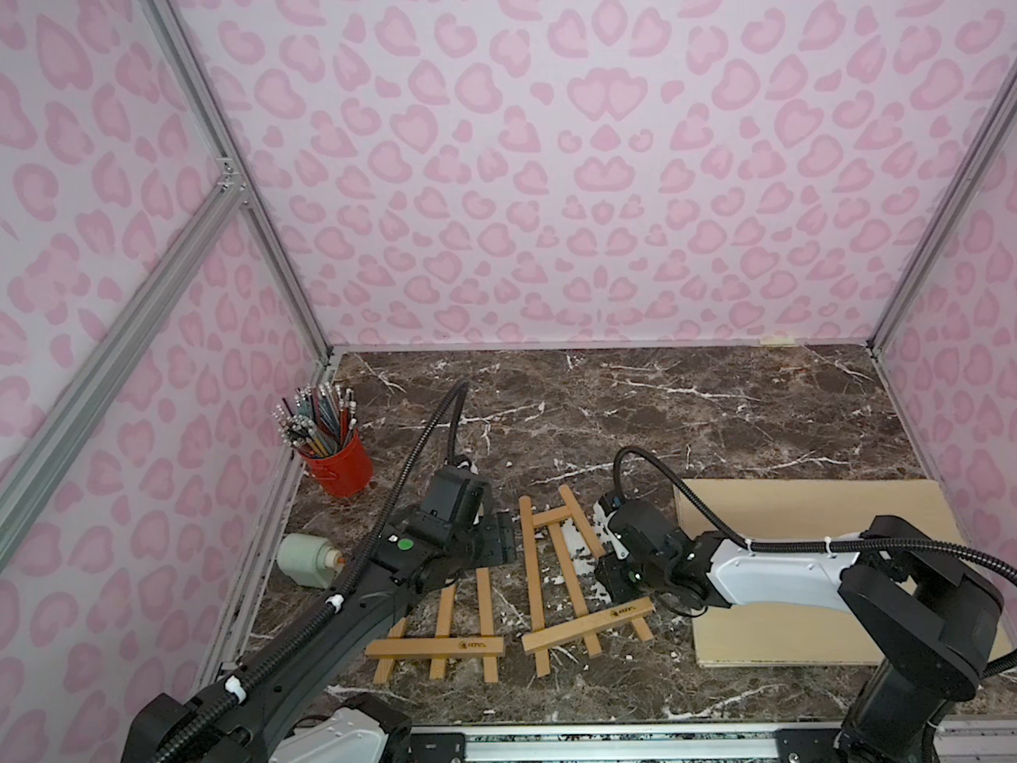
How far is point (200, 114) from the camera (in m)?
0.862
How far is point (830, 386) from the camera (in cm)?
116.5
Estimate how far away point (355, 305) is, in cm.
119.4
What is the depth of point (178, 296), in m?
0.788
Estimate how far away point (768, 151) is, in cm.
95.9
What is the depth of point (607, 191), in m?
1.011
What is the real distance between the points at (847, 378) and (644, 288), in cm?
45.0
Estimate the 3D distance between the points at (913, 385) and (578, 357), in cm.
68.0
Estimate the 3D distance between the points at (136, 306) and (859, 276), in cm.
119.9
